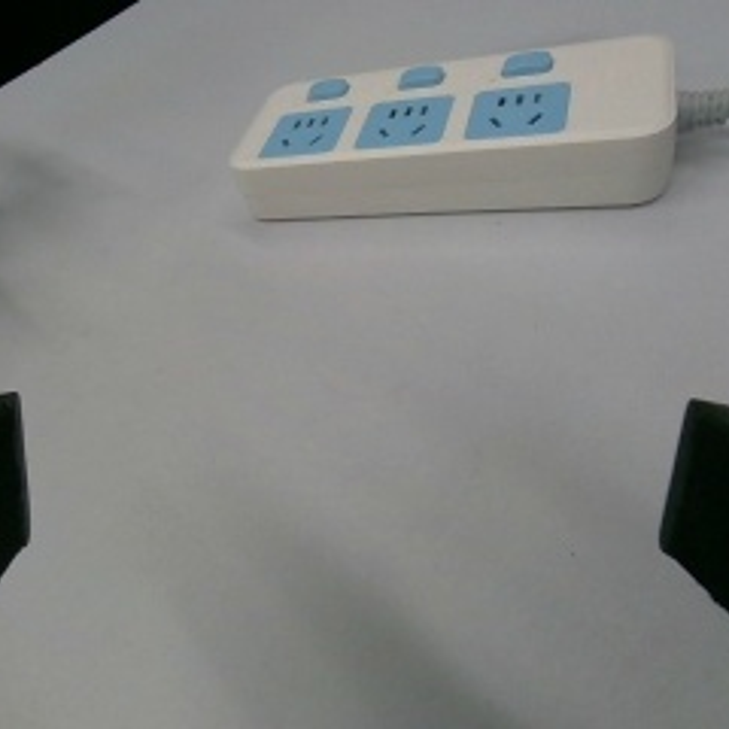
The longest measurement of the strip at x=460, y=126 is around 15.9 cm.
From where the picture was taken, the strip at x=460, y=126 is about 24.3 cm away.
